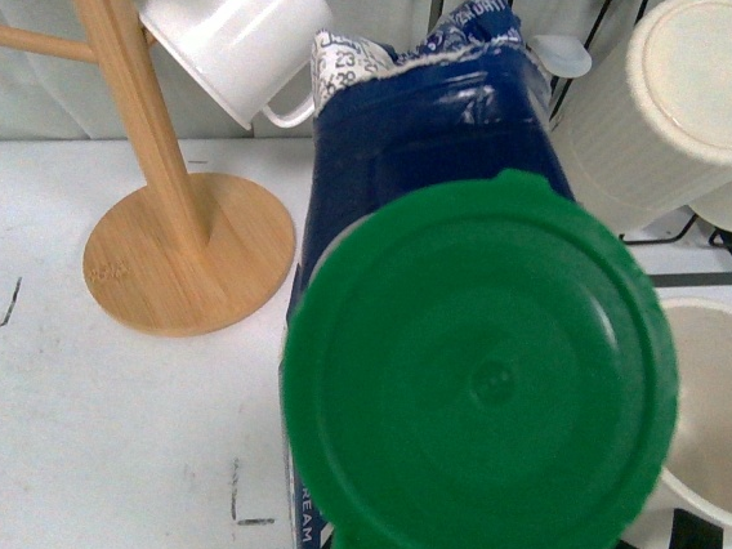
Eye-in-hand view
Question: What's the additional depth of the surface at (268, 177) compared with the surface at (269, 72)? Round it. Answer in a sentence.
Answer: It's 14 cm farther away.

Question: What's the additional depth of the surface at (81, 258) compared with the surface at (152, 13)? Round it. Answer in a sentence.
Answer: It's 11 cm farther away.

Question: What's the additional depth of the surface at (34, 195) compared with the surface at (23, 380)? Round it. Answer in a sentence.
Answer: It's 8 cm farther away.

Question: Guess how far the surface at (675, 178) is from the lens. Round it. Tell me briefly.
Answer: 21 cm, roughly.

